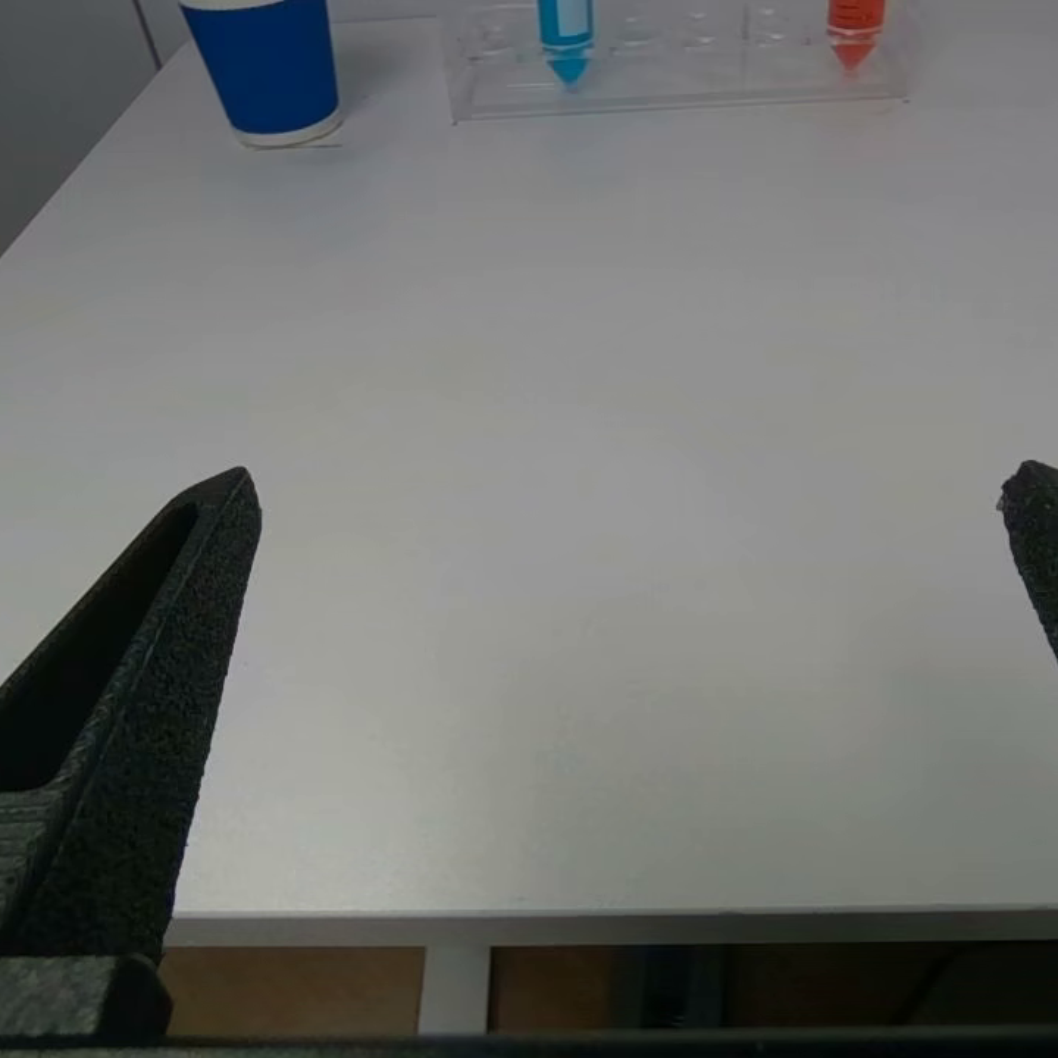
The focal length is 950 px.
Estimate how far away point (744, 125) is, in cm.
48.6
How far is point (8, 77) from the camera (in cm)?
69.6
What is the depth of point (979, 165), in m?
0.45
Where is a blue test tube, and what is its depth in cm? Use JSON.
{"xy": [560, 53], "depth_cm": 50.9}
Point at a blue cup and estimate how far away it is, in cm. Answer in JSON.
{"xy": [266, 49], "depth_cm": 46.3}
